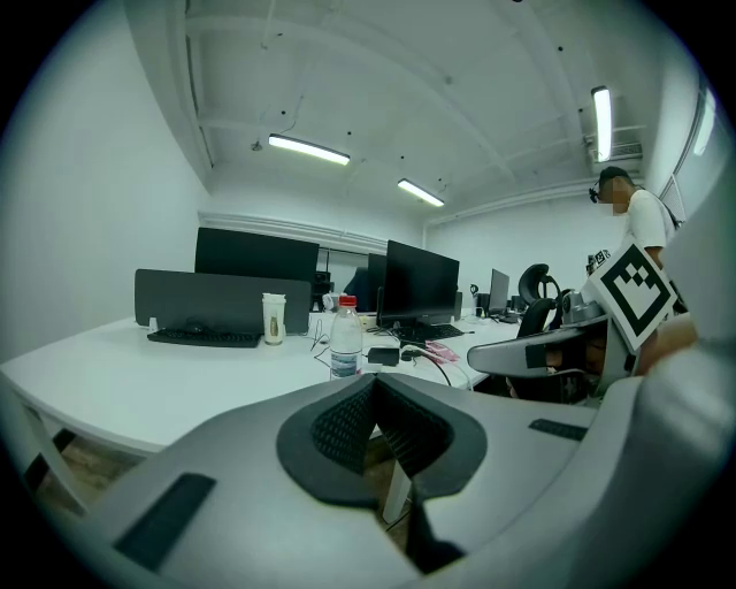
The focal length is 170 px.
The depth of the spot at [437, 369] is 51.1 cm.
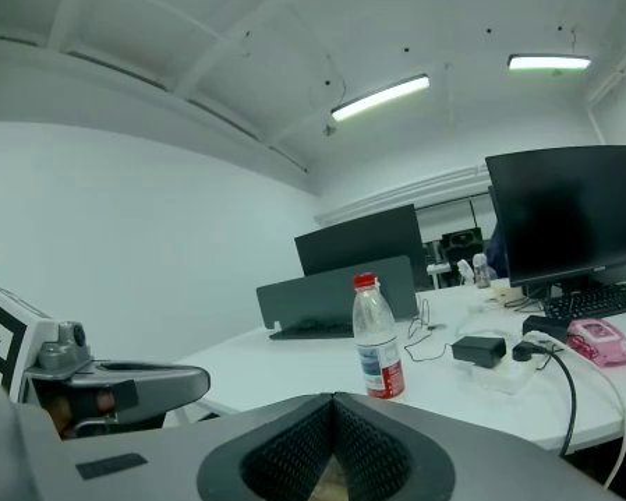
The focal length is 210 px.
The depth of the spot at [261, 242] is 254.3 cm.
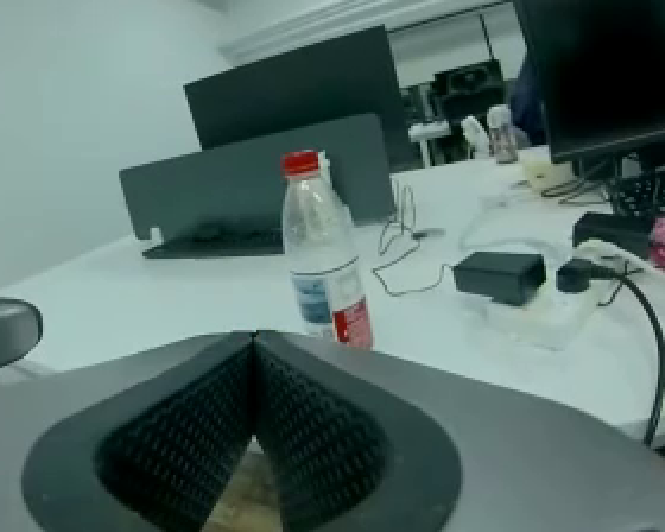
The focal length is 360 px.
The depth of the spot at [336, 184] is 81.7 cm.
